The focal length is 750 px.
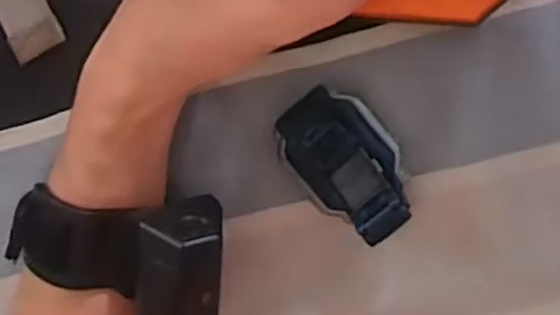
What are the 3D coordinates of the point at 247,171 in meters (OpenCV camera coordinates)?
(-0.014, 0.006, 0.336)

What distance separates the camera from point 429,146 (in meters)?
0.32

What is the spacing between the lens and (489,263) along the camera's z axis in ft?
1.04

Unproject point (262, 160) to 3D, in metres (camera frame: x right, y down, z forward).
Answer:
(-0.007, 0.001, 0.335)

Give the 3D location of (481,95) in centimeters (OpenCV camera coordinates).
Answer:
(8.6, -2.6, 31.2)

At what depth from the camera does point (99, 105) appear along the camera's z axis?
0.29 metres

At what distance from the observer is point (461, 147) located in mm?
316

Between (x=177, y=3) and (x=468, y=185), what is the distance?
146 millimetres

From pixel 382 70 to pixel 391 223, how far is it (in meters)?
0.07

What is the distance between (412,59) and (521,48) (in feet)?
0.15

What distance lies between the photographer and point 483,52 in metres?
0.31

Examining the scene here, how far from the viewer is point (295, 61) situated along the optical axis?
1.068 feet

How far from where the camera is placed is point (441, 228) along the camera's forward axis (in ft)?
1.05

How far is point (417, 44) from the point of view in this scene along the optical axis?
31.2 centimetres

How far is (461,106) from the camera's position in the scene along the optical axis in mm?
314

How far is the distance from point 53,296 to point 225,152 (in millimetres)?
91

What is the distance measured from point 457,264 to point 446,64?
86mm
